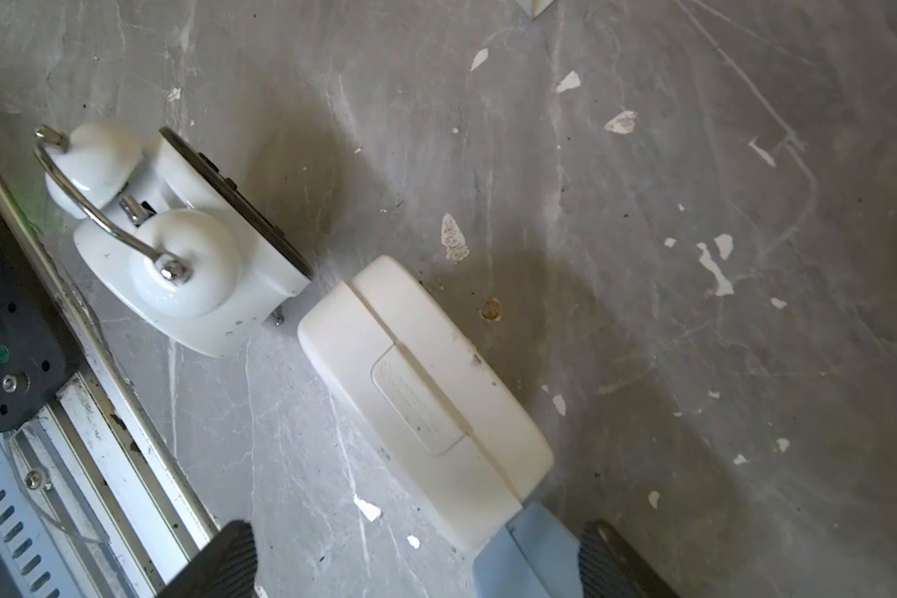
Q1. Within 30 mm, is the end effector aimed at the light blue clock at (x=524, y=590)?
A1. nope

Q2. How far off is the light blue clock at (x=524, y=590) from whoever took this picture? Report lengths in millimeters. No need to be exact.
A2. 138 mm

